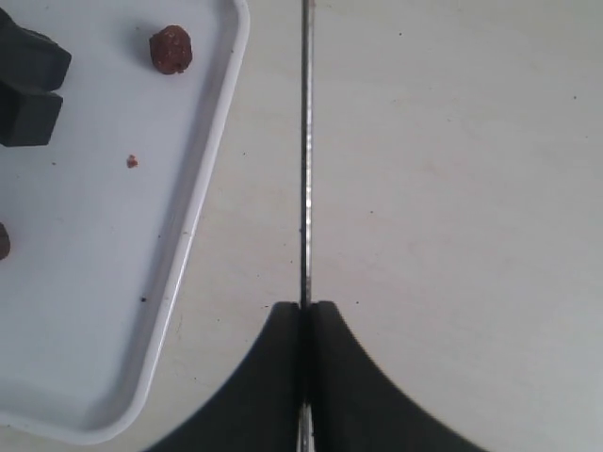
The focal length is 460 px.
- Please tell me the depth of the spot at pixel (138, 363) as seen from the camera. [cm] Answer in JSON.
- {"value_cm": 24.0}
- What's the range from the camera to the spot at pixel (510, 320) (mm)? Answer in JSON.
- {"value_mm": 250}
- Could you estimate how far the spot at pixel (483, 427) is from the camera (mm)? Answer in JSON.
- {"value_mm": 245}
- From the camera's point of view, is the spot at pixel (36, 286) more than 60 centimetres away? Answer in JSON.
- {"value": false}
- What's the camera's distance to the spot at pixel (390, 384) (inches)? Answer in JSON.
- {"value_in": 3.1}
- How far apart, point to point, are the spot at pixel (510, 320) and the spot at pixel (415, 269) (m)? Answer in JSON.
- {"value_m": 0.057}
